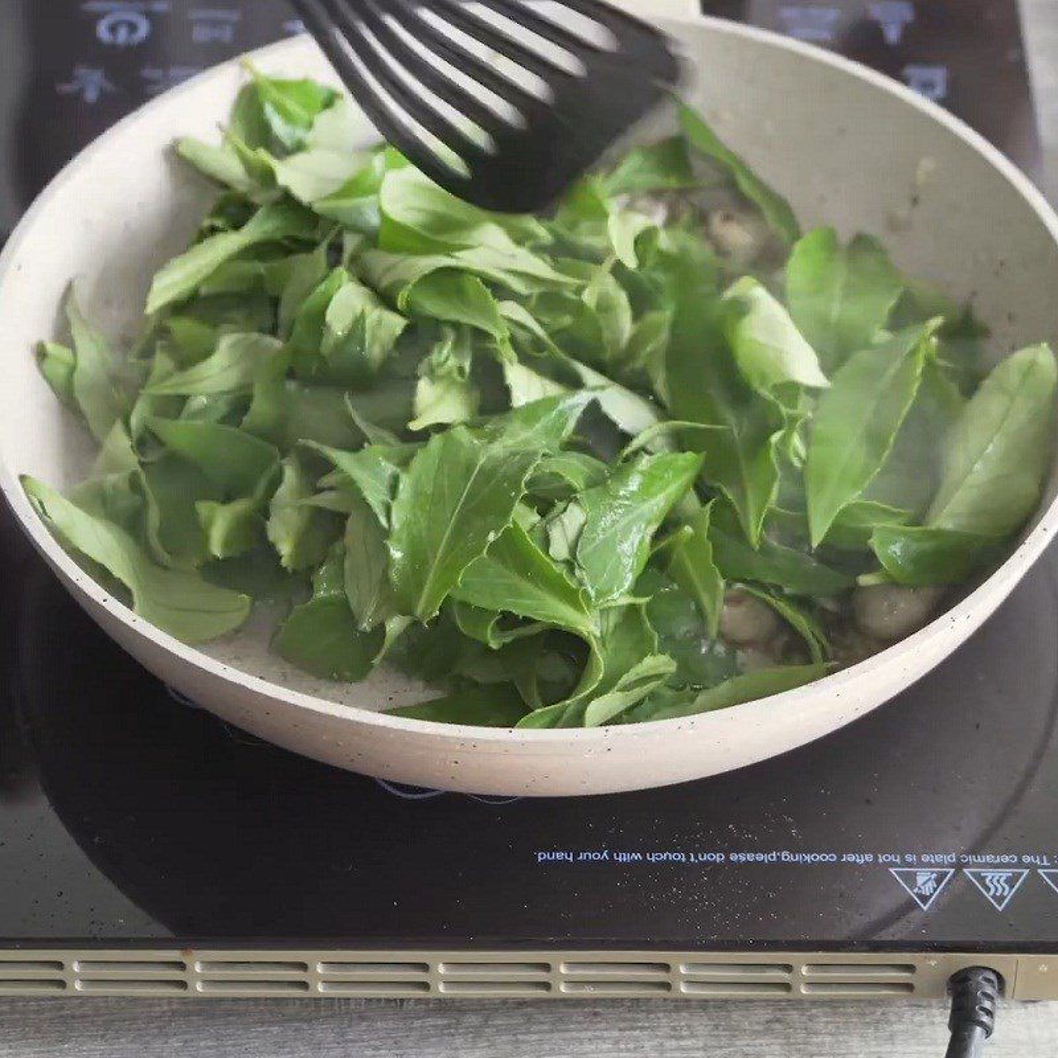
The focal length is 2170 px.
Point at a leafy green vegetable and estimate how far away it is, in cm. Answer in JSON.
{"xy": [725, 409], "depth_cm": 57.7}
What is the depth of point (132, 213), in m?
0.633
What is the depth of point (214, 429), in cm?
57.7
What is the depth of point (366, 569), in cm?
54.7
